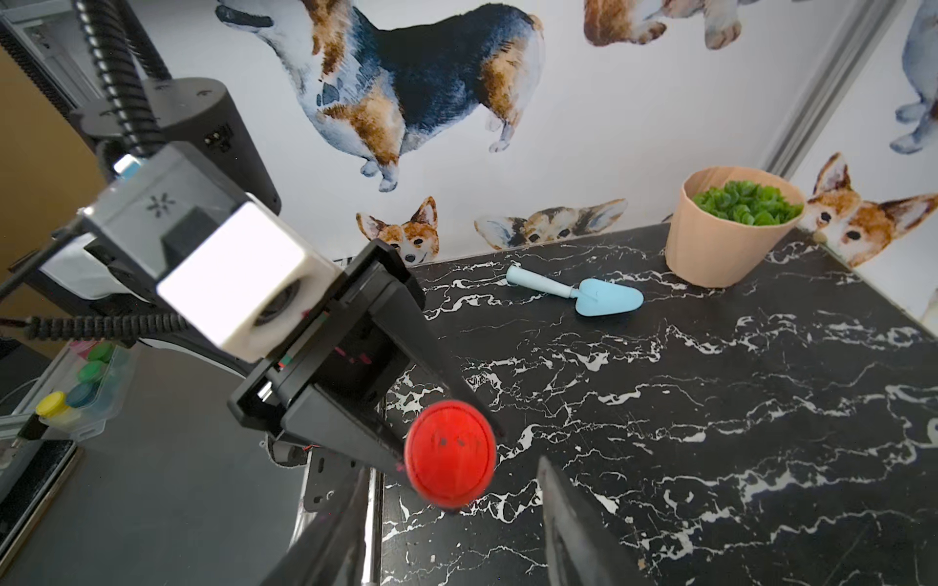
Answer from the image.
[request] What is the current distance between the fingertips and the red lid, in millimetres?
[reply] Approximately 19 millimeters
